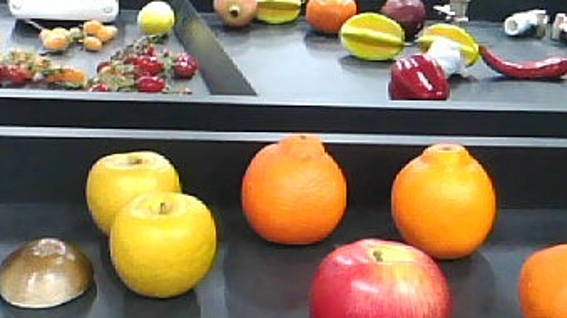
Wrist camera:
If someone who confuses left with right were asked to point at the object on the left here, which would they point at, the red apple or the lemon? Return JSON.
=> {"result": "the red apple"}
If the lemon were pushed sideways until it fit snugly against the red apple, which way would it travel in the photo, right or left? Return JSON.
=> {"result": "right"}
